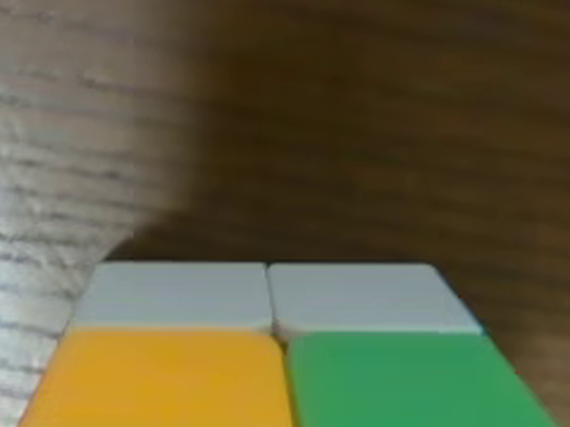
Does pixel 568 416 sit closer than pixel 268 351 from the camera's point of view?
No

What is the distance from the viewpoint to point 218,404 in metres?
0.07

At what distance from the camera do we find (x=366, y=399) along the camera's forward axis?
0.07 metres

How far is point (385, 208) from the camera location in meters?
0.11

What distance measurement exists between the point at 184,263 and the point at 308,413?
4.7 centimetres

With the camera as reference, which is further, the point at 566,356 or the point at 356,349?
the point at 566,356

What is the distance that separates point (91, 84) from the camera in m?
0.11

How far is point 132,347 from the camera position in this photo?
81 millimetres

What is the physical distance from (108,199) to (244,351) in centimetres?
3.9

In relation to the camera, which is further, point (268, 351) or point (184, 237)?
point (184, 237)

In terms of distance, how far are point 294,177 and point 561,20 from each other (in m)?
0.04

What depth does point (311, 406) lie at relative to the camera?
7.1 centimetres

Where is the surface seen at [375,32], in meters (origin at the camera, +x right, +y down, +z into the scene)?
(0.012, -0.024, 0.106)

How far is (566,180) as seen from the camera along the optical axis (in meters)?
0.11

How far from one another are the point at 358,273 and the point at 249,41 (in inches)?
1.38

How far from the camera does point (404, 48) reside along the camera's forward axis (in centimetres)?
10.7

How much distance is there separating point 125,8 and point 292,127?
2.7 centimetres

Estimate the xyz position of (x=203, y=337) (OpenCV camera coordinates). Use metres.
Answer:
(-0.009, 0.014, 0.084)

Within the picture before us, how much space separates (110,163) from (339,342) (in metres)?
0.04

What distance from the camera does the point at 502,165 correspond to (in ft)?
0.37

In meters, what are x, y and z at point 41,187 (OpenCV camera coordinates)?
(-0.034, -0.004, 0.109)
